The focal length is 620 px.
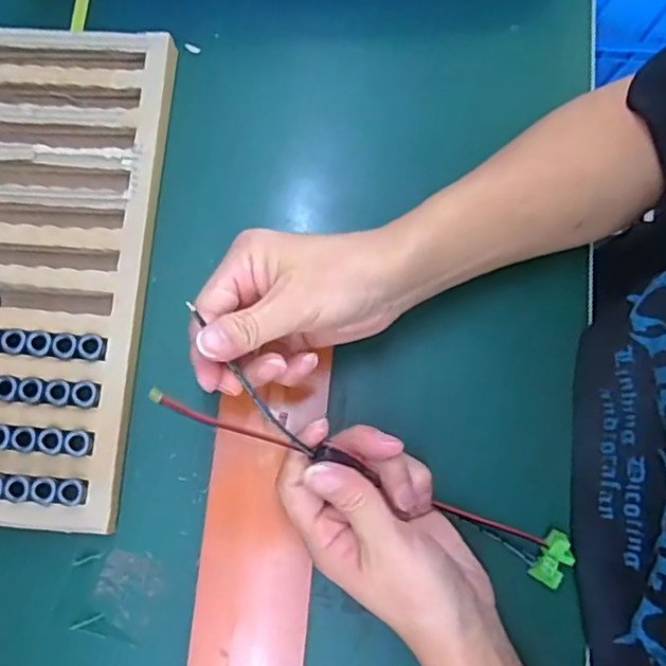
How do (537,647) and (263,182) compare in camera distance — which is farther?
(263,182)

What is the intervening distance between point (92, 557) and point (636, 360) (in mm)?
356

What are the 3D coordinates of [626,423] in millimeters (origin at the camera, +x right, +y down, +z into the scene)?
(166, 53, 387)

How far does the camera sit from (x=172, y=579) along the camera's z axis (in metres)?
0.395

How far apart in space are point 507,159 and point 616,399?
159mm

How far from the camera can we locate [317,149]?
484mm

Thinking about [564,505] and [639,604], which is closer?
[639,604]

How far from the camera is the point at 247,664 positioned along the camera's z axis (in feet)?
1.254

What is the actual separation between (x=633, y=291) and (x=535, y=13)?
244 mm

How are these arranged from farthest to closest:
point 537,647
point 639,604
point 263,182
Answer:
point 263,182
point 537,647
point 639,604

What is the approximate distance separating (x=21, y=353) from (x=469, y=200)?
300mm

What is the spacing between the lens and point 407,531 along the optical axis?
0.357 metres

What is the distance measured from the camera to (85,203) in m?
0.429

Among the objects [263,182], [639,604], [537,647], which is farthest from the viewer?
[263,182]

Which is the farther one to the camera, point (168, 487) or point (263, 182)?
point (263, 182)

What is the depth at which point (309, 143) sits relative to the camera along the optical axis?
19.02 inches

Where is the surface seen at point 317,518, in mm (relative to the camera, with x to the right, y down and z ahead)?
(-11, 107, 357)

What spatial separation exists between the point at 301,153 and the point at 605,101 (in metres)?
0.201

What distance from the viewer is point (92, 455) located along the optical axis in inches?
15.26

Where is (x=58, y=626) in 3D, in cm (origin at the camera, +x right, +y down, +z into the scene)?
(-18.1, 19.4, 38.5)

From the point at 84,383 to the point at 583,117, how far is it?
354 millimetres

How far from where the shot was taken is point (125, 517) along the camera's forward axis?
1.320 ft

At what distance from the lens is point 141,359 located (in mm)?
423
